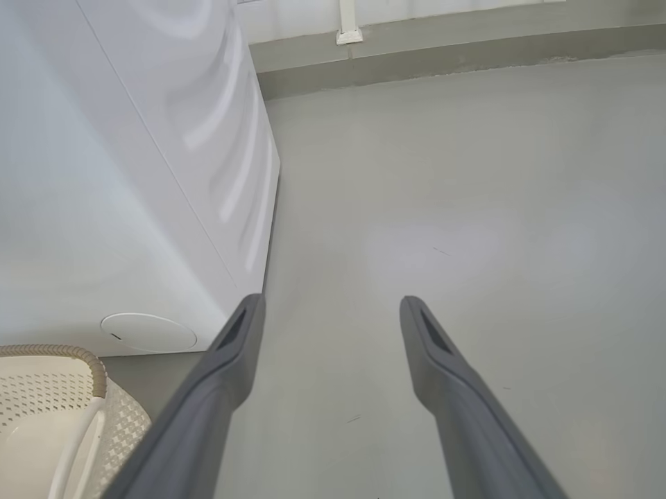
Q: How far is the round cover near <148, 332> from me, looking through this camera?
A: about 39.3cm
Q: Find the depth of the dull baseboard near <501, 48>.
A: about 79.8cm
Q: Depth of point <225, 41> from the viewer?
A: about 41.2cm
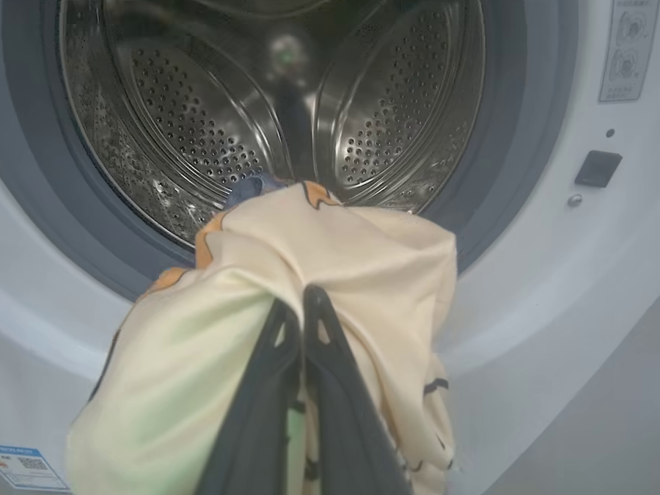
Q: How far is the steel drum near <194, 124> from me, looking through this camera?
A: about 53.8cm
Q: Find the depth of point <526, 355>.
A: about 28.9cm
Q: Depth of point <574, 273> from the viewer?
A: about 25.6cm
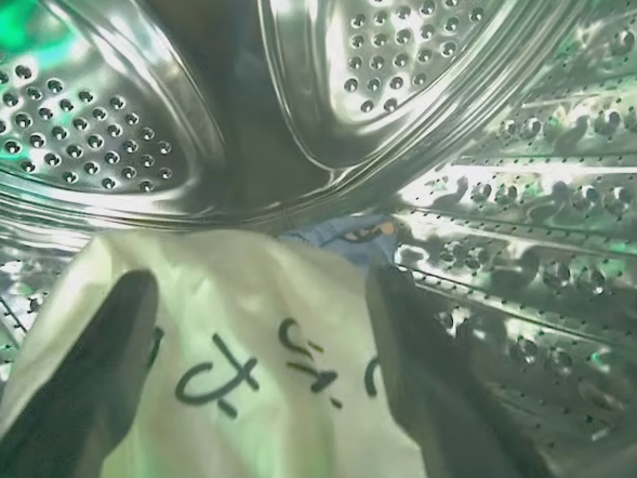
Q: How far is point <64, 37> from me, looking through this camera?
A: about 28.8cm
Q: Find the depth of point <128, 213>.
A: about 36.9cm
Q: Depth of the blue garment near <348, 227> from the viewer?
A: about 32.1cm
